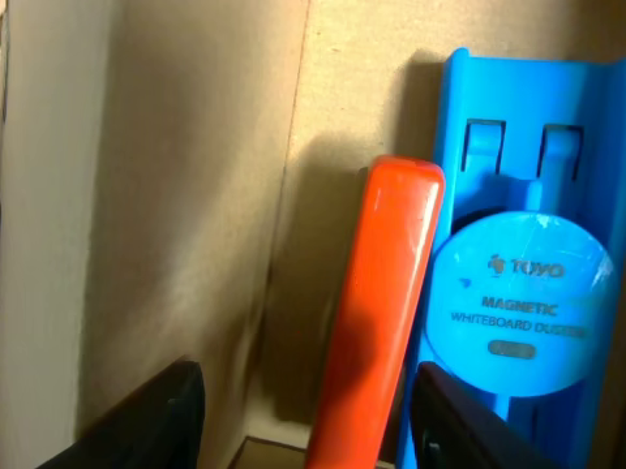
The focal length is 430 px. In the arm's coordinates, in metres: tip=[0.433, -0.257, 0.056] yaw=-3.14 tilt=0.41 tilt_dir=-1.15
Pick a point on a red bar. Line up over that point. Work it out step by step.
Red bar: at (406, 184)
Going straight down, the gripper lands at: (328, 313)
Error right in the picture ~ 0.024 m
Error up in the picture ~ 0.046 m
Picture right, in the arm's axes = (cos(yaw), sin(yaw)) = (cos(-3.14), sin(-3.14)) = (-1.000, -0.002)
Picture up, in the arm's axes = (-sin(yaw), cos(yaw)) = (0.002, -1.000)
Move = error right * picture right + error up * picture up = 0.024 * (-1.000, -0.002) + 0.046 * (0.002, -1.000) = (-0.024, -0.046) m
Goal = tip + move = (0.433, -0.257) + (-0.024, -0.046) = (0.409, -0.303) m
Distance to move = sqrt((-0.024)**2 + (-0.046)**2) = 0.052 m
Already lined up (within 0.02 m)? 0.052 >= 0.02, so no
